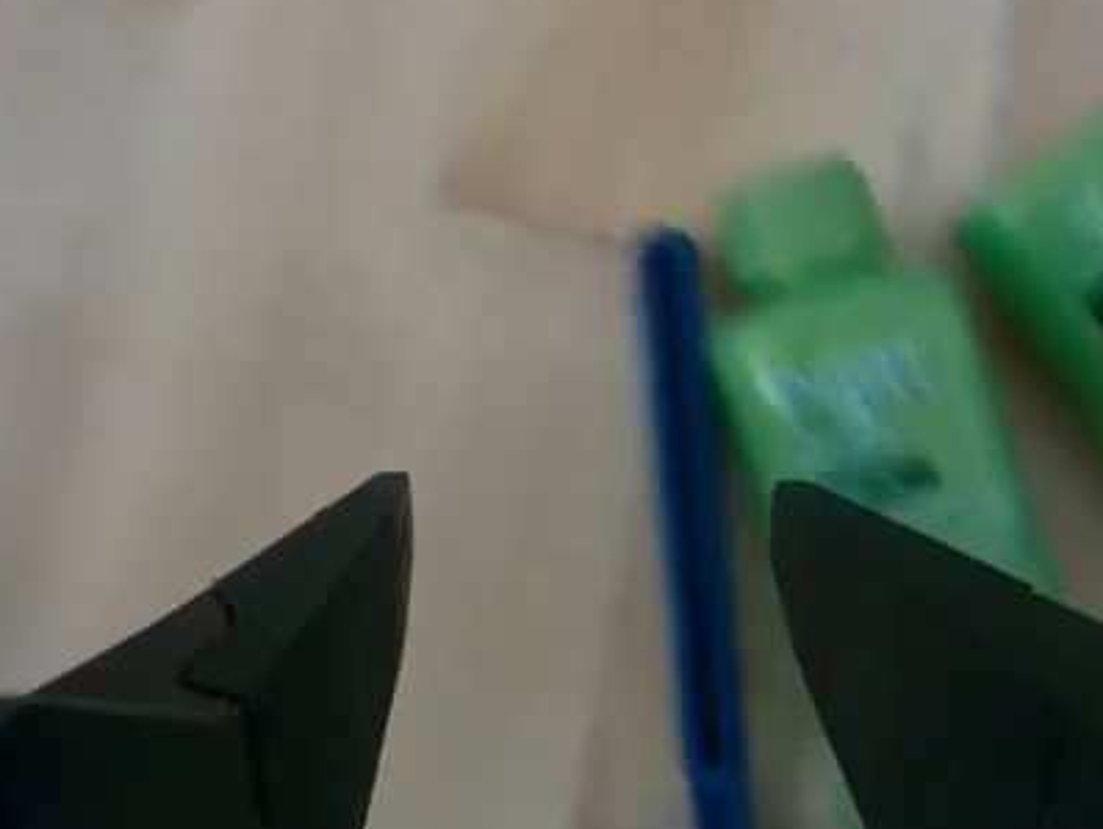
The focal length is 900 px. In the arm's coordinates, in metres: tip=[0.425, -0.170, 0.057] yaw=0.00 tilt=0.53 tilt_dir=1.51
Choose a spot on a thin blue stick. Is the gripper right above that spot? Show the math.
Thin blue stick: at (685, 544)
Where the gripper would land: (566, 515)
Gap right in the picture ≈ 0.018 m
Gap up in the picture ≈ -0.004 m
Picture right, in the arm's axes = (cos(yaw), sin(yaw)) = (cos(0.00), sin(0.00)) = (1.000, 0.000)
Picture up, in the arm's axes = (-sin(yaw), cos(yaw)) = (0.000, 1.000)
Move = gap right · picture right + gap up · picture up = 0.018 · (1.000, 0.000) + (-0.004) · (0.000, 1.000) = (0.018, -0.004) m
Target = tip + move = (0.425, -0.170) + (0.018, -0.004) = (0.443, -0.174) m
Length of the move = √(0.018² + (-0.004)²) = 0.018 m
Lined up (within 0.02 m)? 0.018 < 0.02, so yes
